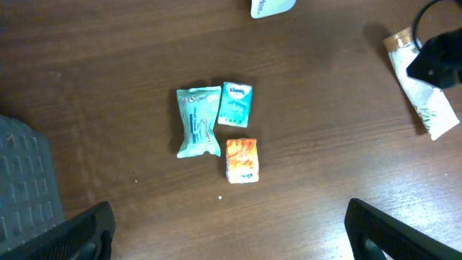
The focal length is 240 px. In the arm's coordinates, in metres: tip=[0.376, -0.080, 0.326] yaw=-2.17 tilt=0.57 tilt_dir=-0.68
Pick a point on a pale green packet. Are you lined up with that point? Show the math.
Pale green packet: at (198, 100)
Where the gripper would land: (221, 169)
Offset right in the picture: about -0.041 m
Offset up in the picture: about 0.117 m
Picture right, in the arm's axes = (cos(yaw), sin(yaw)) = (cos(-2.17), sin(-2.17)) = (-0.564, -0.826)
Picture up, in the arm's axes = (-sin(yaw), cos(yaw)) = (0.826, -0.564)
Move = offset right * picture right + offset up * picture up = -0.041 * (-0.564, -0.826) + 0.117 * (0.826, -0.564) = (0.120, -0.032) m
Target = tip + move = (0.376, -0.080) + (0.120, -0.032) = (0.496, -0.112) m
Length of the move = sqrt(0.120^2 + (-0.032)^2) = 0.124 m
Lined up (within 0.02 m)? 0.124 >= 0.02, so no
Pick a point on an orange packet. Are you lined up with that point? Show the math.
Orange packet: at (241, 147)
Where the gripper would land: (221, 169)
Offset right in the picture: about 0.034 m
Offset up in the picture: about 0.039 m
Picture right, in the arm's axes = (cos(yaw), sin(yaw)) = (cos(-2.17), sin(-2.17)) = (-0.564, -0.826)
Picture up, in the arm's axes = (-sin(yaw), cos(yaw)) = (0.826, -0.564)
Move = offset right * picture right + offset up * picture up = 0.034 * (-0.564, -0.826) + 0.039 * (0.826, -0.564) = (0.013, -0.050) m
Target = tip + move = (0.376, -0.080) + (0.013, -0.050) = (0.389, -0.130) m
Length of the move = sqrt(0.013^2 + (-0.050)^2) = 0.052 m
Lined up (within 0.02 m)? 0.052 >= 0.02, so no
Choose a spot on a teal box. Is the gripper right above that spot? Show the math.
Teal box: at (236, 96)
Where the gripper would land: (221, 169)
Offset right in the picture: about 0.024 m
Offset up in the picture: about 0.128 m
Picture right, in the arm's axes = (cos(yaw), sin(yaw)) = (cos(-2.17), sin(-2.17)) = (-0.564, -0.826)
Picture up, in the arm's axes = (-sin(yaw), cos(yaw)) = (0.826, -0.564)
Move = offset right * picture right + offset up * picture up = 0.024 * (-0.564, -0.826) + 0.128 * (0.826, -0.564) = (0.092, -0.092) m
Target = tip + move = (0.376, -0.080) + (0.092, -0.092) = (0.468, -0.172) m
Length of the move = sqrt(0.092^2 + (-0.092)^2) = 0.130 m
Lined up (within 0.02 m)? 0.130 >= 0.02, so no
